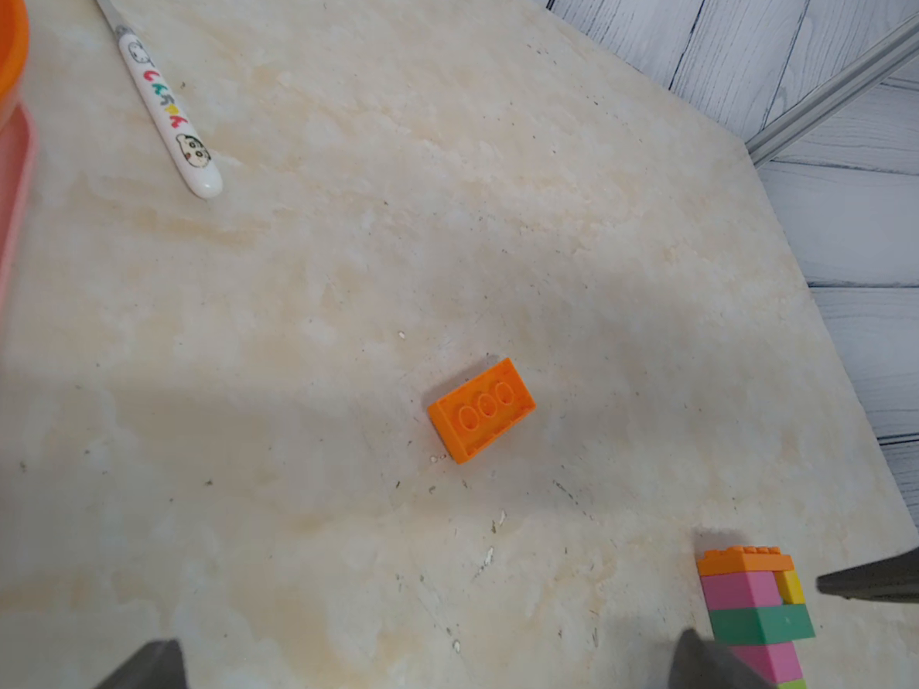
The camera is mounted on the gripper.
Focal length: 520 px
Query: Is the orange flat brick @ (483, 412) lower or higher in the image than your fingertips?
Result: The orange flat brick @ (483, 412) is higher in the image.
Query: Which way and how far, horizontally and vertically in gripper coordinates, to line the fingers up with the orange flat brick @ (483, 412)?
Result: Shift 1.4 in right and 2.3 in down.
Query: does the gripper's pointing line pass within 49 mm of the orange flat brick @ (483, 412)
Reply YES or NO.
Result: NO
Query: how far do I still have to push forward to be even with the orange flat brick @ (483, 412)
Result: Around 6.7 in forward.
